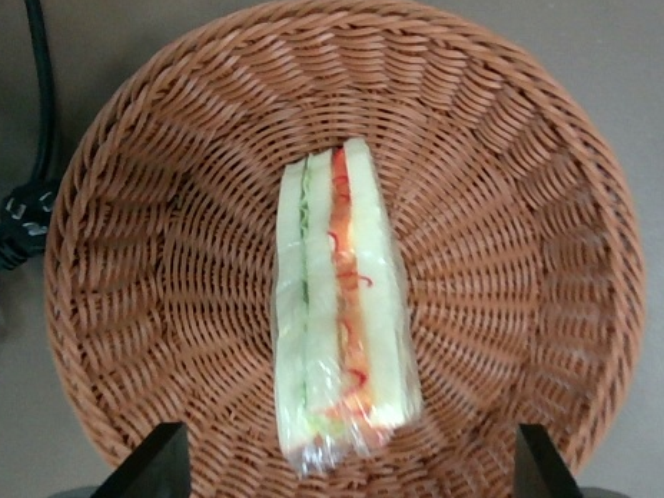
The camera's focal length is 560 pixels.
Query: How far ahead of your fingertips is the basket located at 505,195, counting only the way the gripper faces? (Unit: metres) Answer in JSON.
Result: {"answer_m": 0.152}
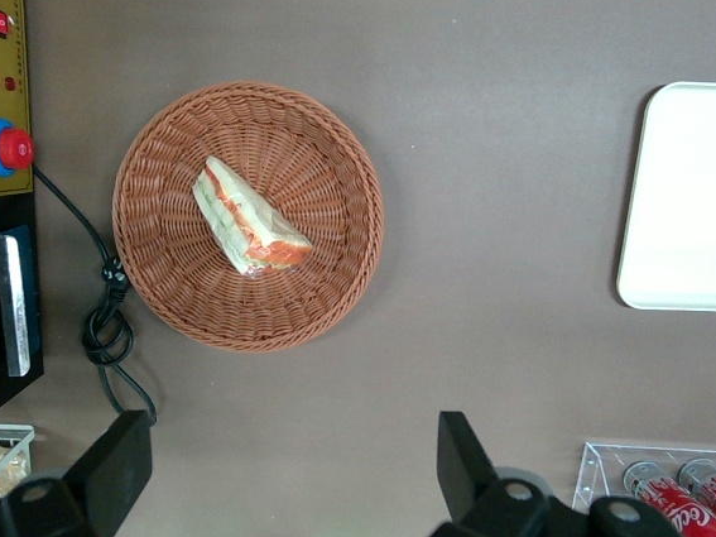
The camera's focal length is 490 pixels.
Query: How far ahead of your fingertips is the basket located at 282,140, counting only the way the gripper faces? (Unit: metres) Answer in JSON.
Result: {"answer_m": 0.410}
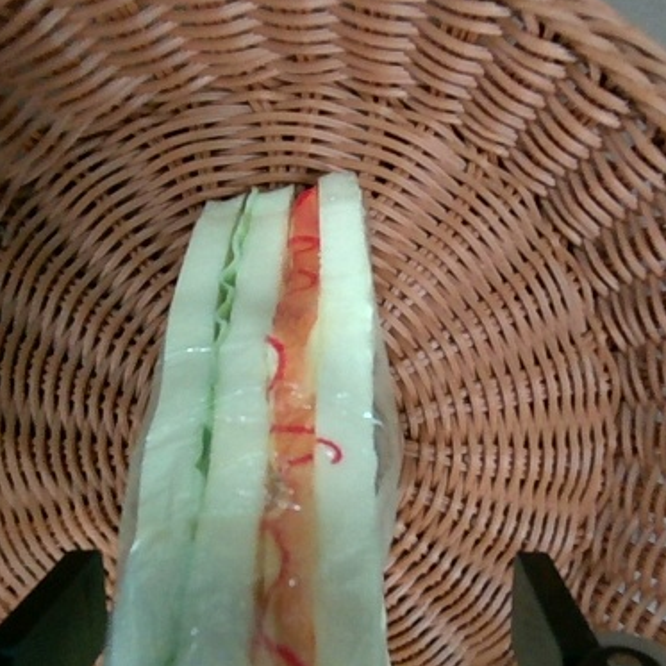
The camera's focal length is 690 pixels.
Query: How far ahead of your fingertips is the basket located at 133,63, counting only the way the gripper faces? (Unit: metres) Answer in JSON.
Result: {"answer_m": 0.051}
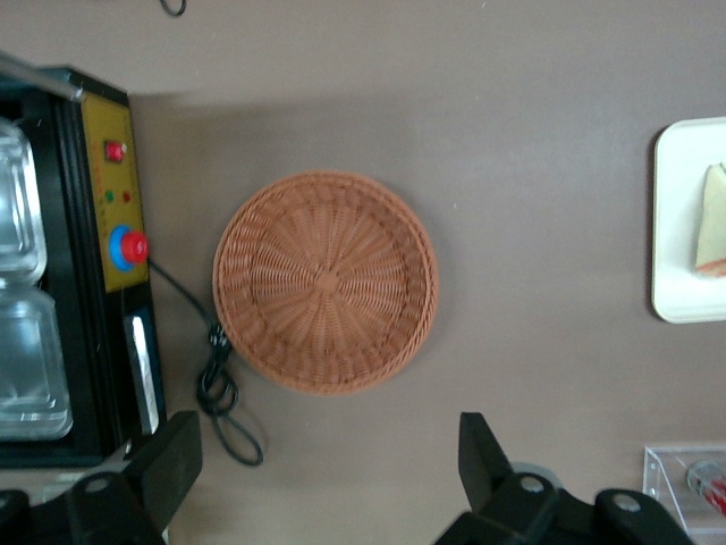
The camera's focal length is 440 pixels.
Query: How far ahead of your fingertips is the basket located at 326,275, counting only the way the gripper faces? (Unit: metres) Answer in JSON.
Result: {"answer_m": 0.445}
